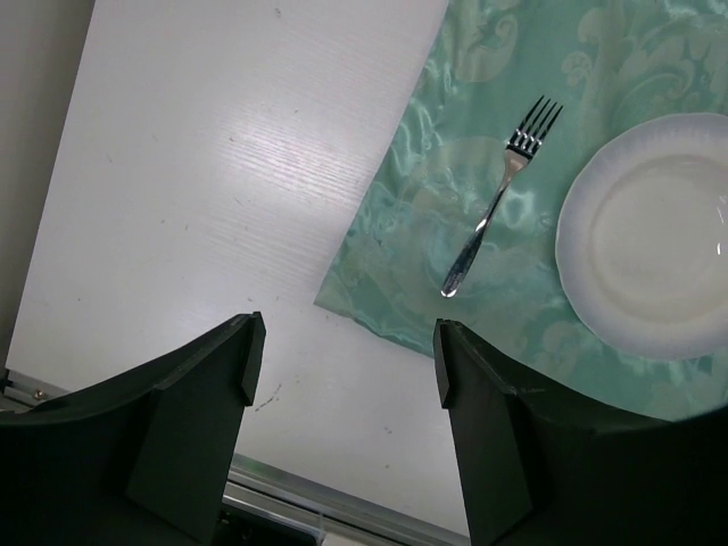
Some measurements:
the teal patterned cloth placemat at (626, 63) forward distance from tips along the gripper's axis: 30.3 cm
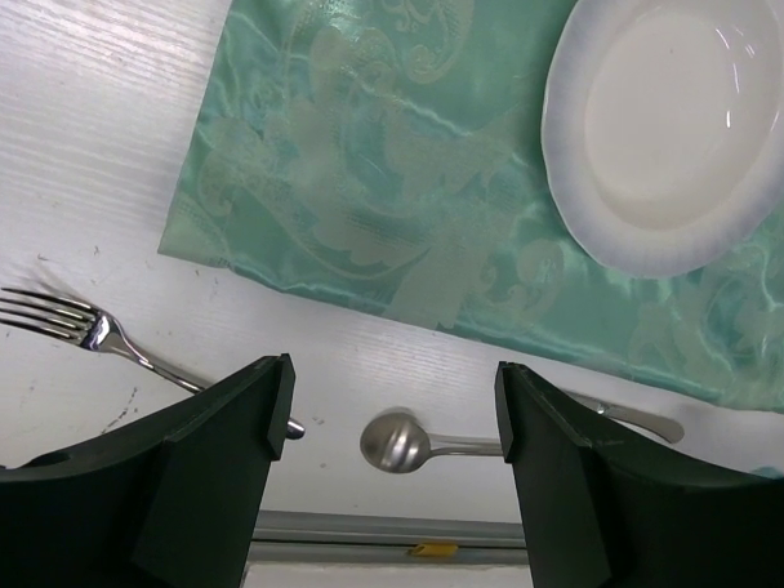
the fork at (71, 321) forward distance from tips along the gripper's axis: 9.0 cm
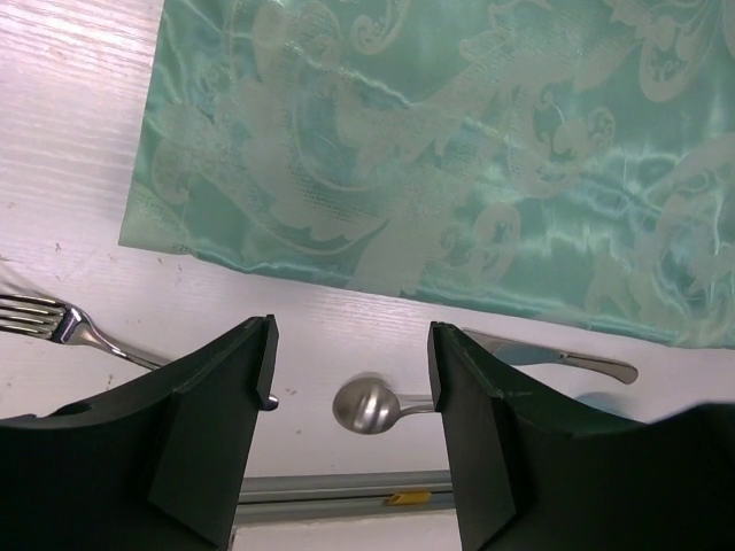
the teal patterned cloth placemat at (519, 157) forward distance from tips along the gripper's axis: 17.0 cm
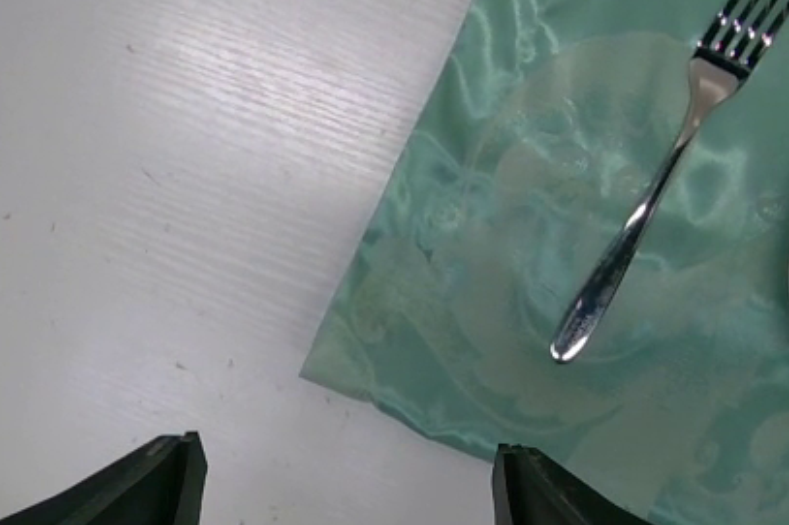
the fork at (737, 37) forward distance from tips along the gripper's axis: 22.8 cm
